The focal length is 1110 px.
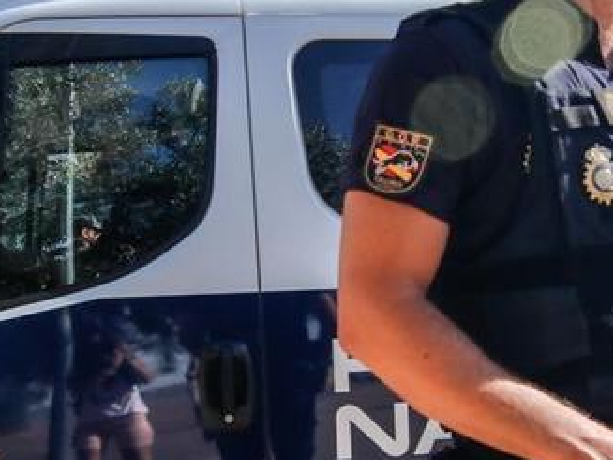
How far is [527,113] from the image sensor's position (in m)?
1.51

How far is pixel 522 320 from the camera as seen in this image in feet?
4.93

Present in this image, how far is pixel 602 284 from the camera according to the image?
4.89 feet

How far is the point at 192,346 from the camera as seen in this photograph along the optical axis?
115 inches

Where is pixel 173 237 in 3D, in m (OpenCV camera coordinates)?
(-0.36, 0.02, 2.99)

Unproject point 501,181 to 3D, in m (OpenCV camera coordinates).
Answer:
(0.26, -0.07, 1.51)

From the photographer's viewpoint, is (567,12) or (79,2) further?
(79,2)

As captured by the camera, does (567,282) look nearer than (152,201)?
Yes

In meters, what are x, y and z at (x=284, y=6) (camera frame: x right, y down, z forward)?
(-0.06, -0.62, 3.11)

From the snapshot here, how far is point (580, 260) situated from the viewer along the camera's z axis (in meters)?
1.49

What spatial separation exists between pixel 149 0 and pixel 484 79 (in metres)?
1.77

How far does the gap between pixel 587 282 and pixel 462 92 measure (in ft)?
1.00

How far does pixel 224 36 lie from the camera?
10.1ft

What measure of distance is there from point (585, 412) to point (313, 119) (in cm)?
174

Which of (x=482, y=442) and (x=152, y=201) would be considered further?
(x=152, y=201)

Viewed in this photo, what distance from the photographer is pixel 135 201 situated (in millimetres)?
3015

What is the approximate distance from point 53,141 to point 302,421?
1.00 m

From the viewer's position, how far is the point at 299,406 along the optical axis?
297 centimetres

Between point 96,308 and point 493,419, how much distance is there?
1712 millimetres

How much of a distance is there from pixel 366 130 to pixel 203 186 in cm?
154

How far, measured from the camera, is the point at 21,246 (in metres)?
2.93
